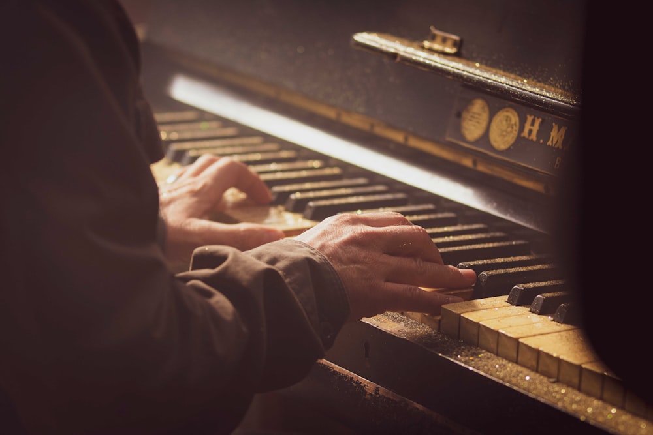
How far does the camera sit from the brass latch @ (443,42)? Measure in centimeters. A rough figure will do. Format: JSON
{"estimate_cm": 116}

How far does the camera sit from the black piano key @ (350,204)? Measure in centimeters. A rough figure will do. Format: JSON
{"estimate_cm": 114}

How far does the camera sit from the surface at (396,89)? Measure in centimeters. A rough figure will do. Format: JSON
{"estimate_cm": 120}

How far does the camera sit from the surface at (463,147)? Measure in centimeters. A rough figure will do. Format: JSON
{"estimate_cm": 112}

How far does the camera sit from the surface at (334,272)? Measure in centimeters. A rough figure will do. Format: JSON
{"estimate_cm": 94}

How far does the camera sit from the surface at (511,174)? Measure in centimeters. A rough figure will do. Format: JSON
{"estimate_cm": 109}

